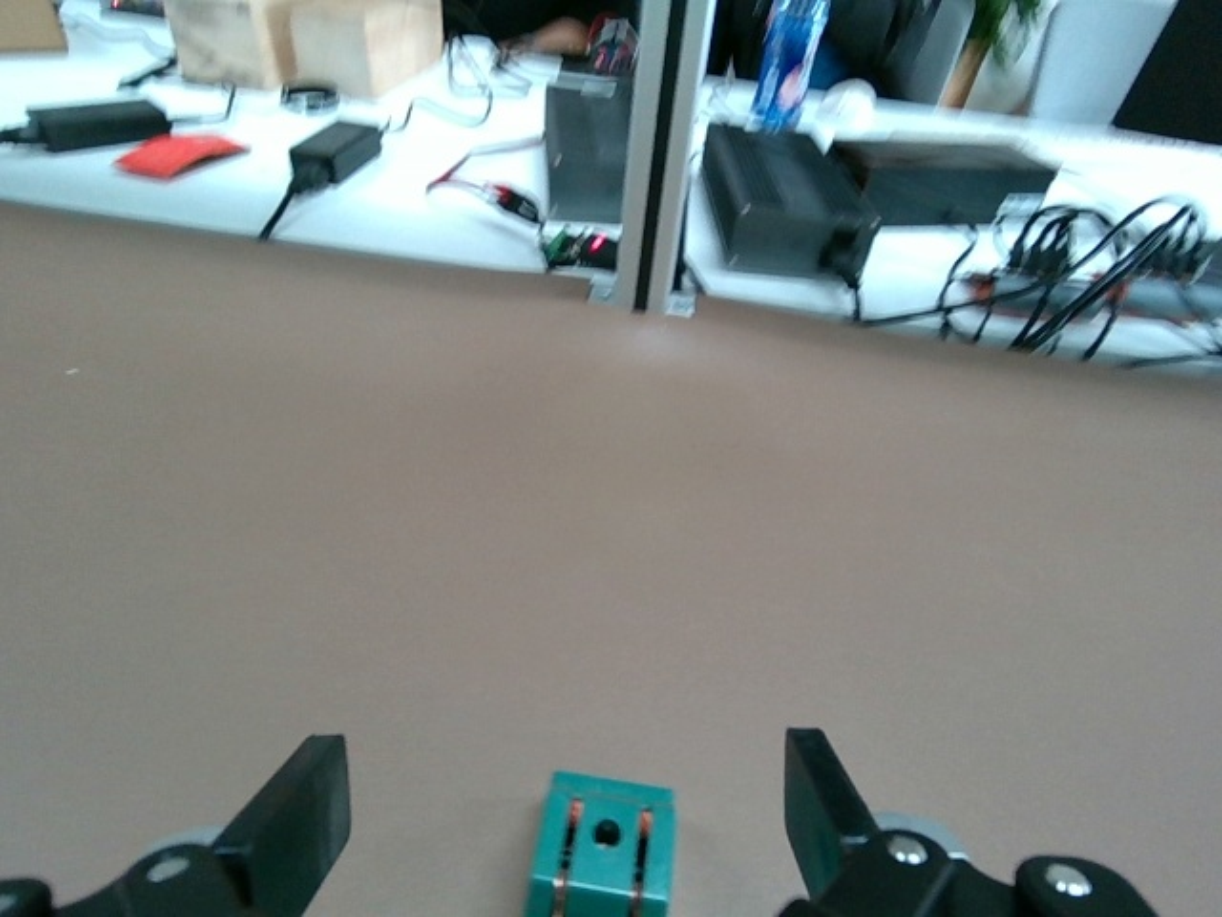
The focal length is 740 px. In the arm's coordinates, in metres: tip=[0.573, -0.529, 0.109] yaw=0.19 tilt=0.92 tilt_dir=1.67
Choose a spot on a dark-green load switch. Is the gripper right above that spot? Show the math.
Dark-green load switch: pixel (604, 851)
Going straight down, the gripper lands at: (558, 863)
Gap right in the image: about 0.013 m
Gap up in the image: about 0.004 m
Image right, in the arm's axes = (cos(yaw), sin(yaw)) = (cos(0.19), sin(0.19)) = (0.982, 0.189)
Image up, in the arm's axes = (-sin(yaw), cos(yaw)) = (-0.189, 0.982)
Move = gap right * image right + gap up * image up = 0.013 * (0.982, 0.189) + 0.004 * (-0.189, 0.982) = (0.012, 0.006) m
New position = tip + move = (0.573, -0.529) + (0.012, 0.006) = (0.585, -0.523) m
Length of the move = sqrt(0.012^2 + 0.006^2) = 0.013 m
Lined up (within 0.02 m)? 0.013 < 0.02, so yes
